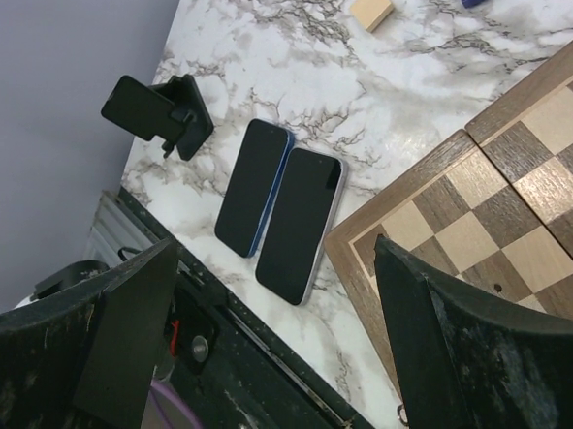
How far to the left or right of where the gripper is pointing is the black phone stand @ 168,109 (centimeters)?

14.1 cm left

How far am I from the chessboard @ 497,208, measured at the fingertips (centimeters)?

approx. 16.7 cm

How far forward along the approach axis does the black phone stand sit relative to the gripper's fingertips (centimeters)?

approx. 30.1 cm

